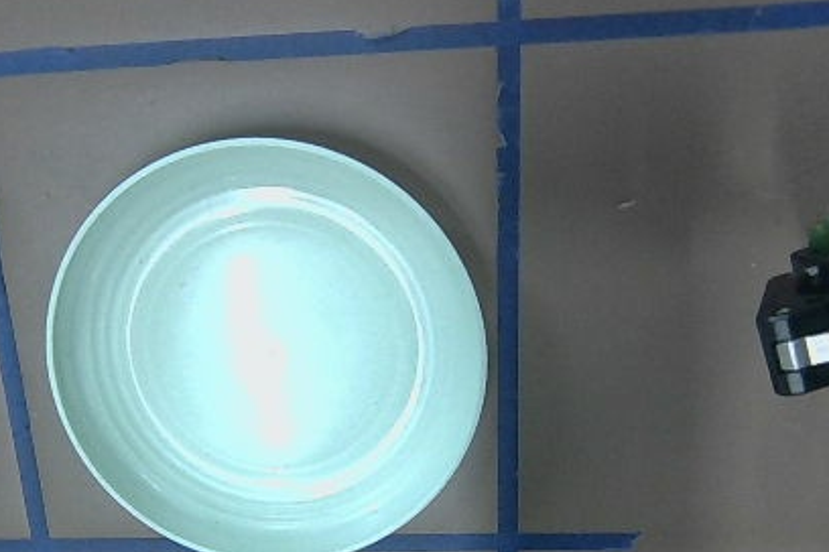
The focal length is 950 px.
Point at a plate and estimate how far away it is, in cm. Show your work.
Position in the image: (267, 331)
Edge pixels: (47, 351), (484, 351)
Size in the image = 484 - 47 = 437 px
Actual size ~ 19.6 cm
Distance = focal length * actual size / size in the image = 950 * 19.6 / 437 = 42.6 cm
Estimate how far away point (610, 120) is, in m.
0.402
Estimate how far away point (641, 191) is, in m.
0.410
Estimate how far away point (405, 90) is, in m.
0.404
